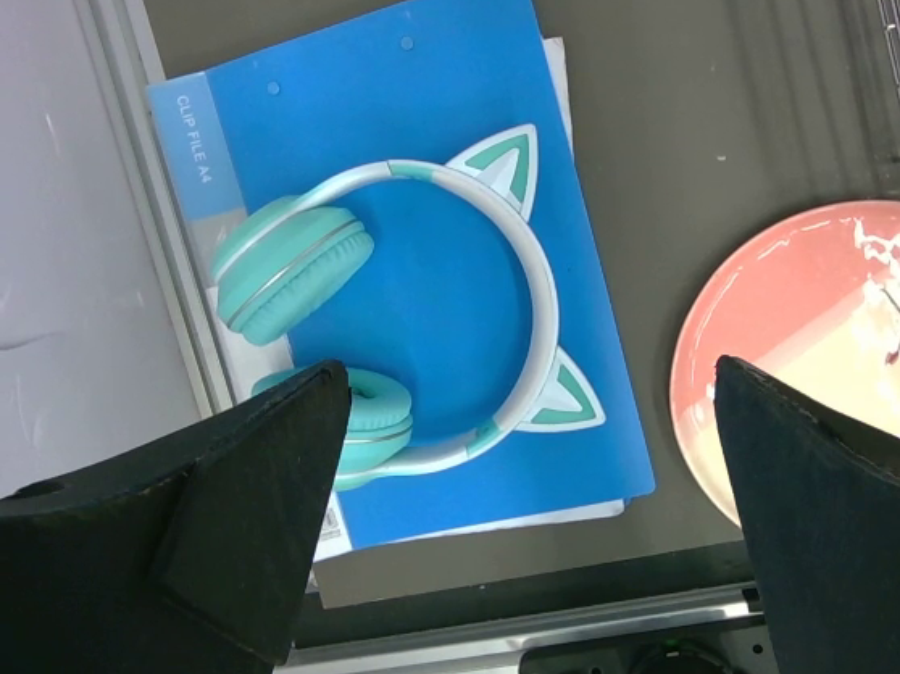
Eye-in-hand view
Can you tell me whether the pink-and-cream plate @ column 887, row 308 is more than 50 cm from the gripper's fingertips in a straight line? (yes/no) no
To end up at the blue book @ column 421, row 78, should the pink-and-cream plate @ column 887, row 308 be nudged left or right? left
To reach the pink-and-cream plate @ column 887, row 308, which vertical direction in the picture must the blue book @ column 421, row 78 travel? down
